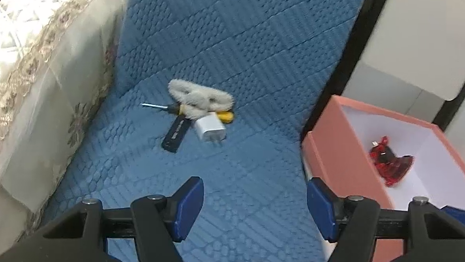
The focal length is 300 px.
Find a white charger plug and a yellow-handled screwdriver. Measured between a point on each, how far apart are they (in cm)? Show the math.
White charger plug: pixel (210, 128), depth ≈ 47.7 cm
Yellow-handled screwdriver: pixel (177, 108), depth ≈ 50.2 cm
Difference in the image plane ≈ 7.2 cm
Depth difference = 50.2 - 47.7 = 2.5 cm
Straight-line distance = √(difference in the image plane² + depth difference²) = √(7.2² + 2.5²) = 7.6 cm
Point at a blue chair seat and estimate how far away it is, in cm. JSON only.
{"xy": [240, 175], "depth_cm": 45.6}
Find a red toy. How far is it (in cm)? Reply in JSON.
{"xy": [390, 161], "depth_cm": 54.4}
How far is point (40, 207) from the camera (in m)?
0.251
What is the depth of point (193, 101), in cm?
47.0
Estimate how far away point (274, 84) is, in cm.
51.0
